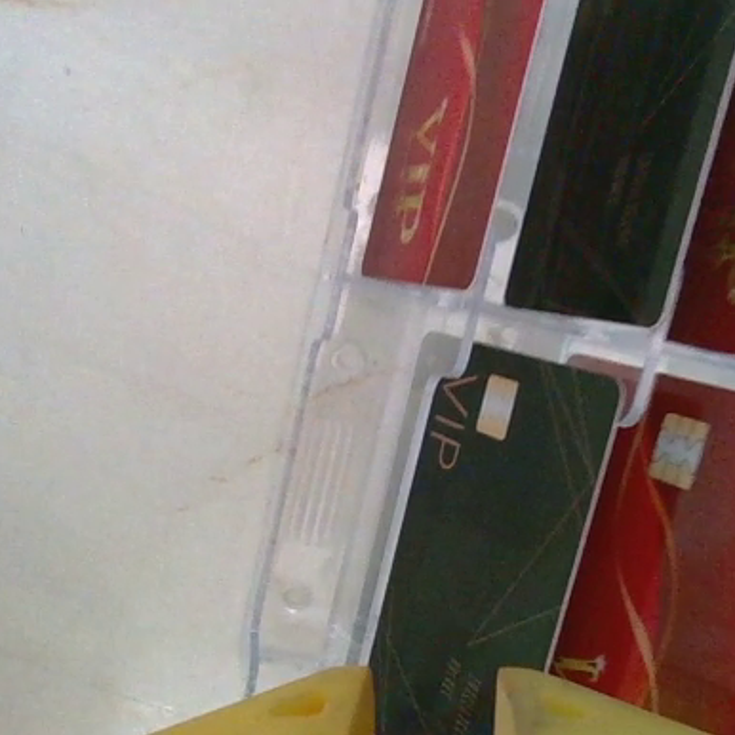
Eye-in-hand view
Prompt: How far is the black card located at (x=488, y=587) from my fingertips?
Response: About 4.2 cm.

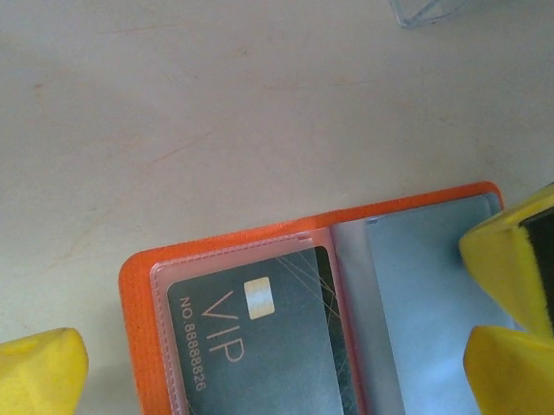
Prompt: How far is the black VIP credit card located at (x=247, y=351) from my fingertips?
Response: About 1.5 cm.

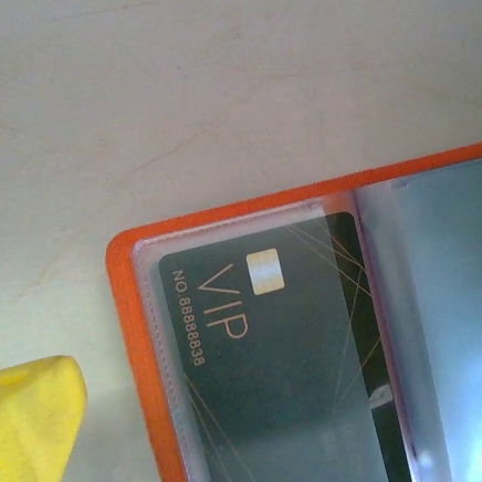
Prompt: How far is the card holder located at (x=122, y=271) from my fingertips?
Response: About 6.0 cm.

